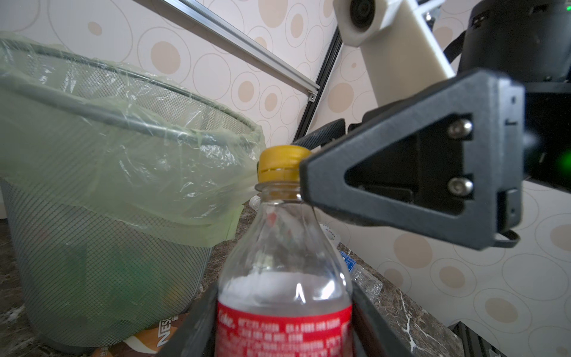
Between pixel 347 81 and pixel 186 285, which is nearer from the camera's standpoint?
pixel 186 285

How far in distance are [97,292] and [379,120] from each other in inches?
11.29

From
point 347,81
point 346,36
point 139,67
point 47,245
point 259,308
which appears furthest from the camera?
point 347,81

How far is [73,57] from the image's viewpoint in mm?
254

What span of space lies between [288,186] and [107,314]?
0.27 meters

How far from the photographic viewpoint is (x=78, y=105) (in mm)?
123

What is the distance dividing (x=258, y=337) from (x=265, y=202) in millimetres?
48

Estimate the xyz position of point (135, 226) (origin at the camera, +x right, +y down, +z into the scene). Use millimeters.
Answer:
(-128, 39, 173)

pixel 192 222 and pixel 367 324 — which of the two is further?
pixel 192 222

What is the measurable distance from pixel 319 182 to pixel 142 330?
30.1 cm

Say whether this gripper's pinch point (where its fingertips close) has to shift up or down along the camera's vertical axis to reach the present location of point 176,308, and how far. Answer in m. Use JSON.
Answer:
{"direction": "down", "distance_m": 0.121}

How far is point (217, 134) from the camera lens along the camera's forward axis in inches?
6.55

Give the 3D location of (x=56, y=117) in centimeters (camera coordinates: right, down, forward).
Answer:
(-14.1, -3.6, 12.3)

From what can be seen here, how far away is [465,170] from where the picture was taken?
0.251ft

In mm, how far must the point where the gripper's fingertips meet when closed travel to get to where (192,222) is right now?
118

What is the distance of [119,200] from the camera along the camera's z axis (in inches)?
5.87

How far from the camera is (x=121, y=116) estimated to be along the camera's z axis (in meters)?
0.13

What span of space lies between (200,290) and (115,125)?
319 millimetres

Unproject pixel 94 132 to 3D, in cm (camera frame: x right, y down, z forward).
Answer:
(-12.2, -2.8, 12.9)

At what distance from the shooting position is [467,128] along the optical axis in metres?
0.07

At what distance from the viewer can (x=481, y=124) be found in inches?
2.89

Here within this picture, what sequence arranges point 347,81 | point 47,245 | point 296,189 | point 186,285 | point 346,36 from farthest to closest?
point 347,81 > point 186,285 > point 47,245 > point 346,36 > point 296,189

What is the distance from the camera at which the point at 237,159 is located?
17.5cm

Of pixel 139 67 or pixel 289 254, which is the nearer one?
pixel 289 254

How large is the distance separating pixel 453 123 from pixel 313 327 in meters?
0.09

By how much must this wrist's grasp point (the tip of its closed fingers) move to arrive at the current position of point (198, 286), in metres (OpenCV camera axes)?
(-0.140, 0.117, 0.237)

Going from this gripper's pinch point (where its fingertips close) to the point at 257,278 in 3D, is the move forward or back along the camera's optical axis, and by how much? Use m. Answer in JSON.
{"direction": "back", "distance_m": 0.023}
